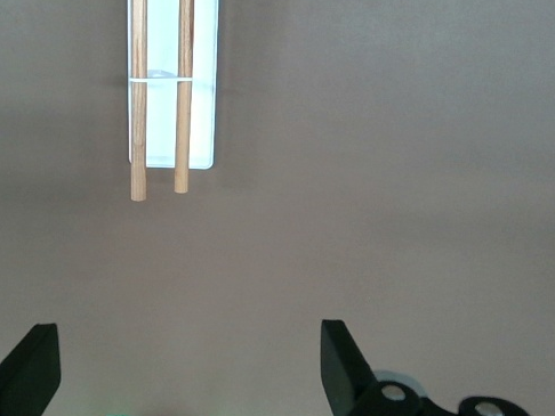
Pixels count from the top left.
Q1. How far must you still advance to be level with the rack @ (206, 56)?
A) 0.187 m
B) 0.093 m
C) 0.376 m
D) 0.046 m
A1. C) 0.376 m

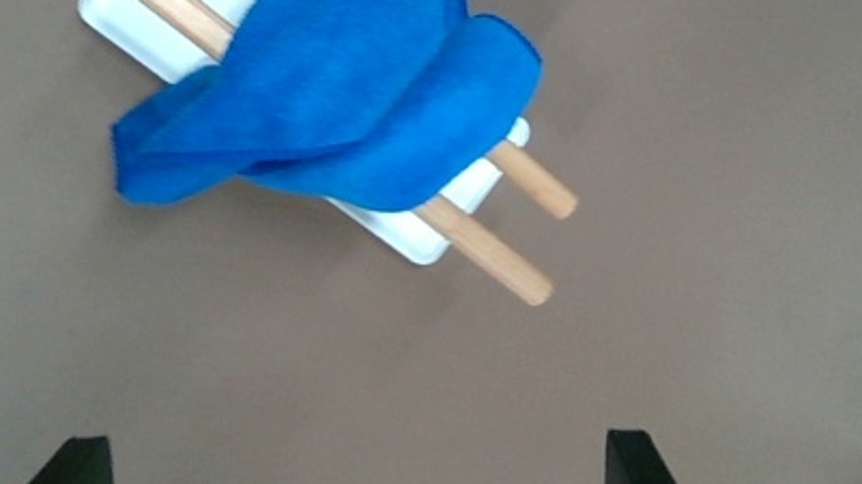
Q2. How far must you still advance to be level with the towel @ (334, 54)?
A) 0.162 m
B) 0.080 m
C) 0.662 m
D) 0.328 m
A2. A) 0.162 m

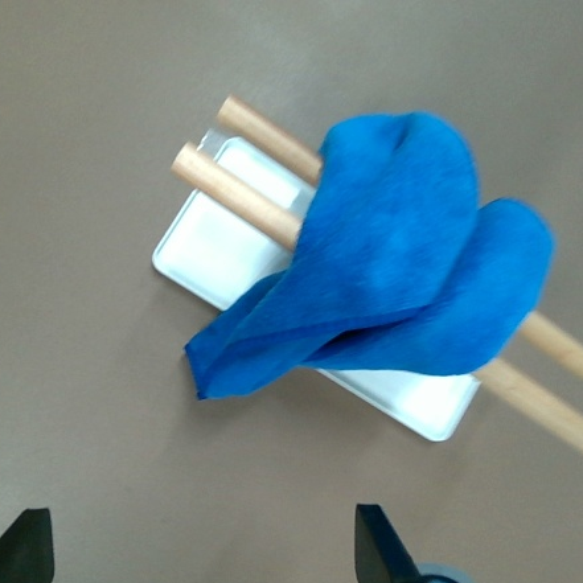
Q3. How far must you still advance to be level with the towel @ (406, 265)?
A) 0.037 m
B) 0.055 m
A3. B) 0.055 m

